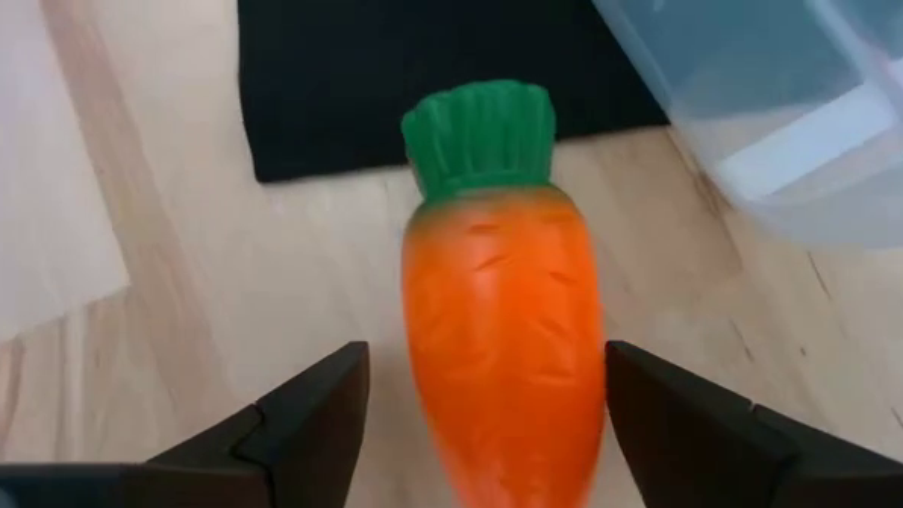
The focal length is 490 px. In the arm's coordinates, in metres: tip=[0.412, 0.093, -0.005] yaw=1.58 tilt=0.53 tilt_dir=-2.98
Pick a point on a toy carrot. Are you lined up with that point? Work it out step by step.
Toy carrot: at (500, 272)
Where the gripper would land: (495, 359)
Gap right in the image ≈ 0.001 m
Gap up in the image ≈ 0.016 m
Image right, in the arm's axes = (cos(yaw), sin(yaw)) = (cos(1.58), sin(1.58)) = (-0.009, 1.000)
Image up, in the arm's axes = (-sin(yaw), cos(yaw)) = (-1.000, -0.009)
Move = gap right · image right + gap up · image up = 0.001 · (-0.009, 1.000) + 0.016 · (-1.000, -0.009) = (-0.016, 0.001) m
Target = tip + move = (0.412, 0.093) + (-0.016, 0.001) = (0.396, 0.094) m
Length of the move = √((-0.016)² + 0.001²) = 0.016 m
Lined up (within 0.02 m)? 0.016 < 0.02, so yes
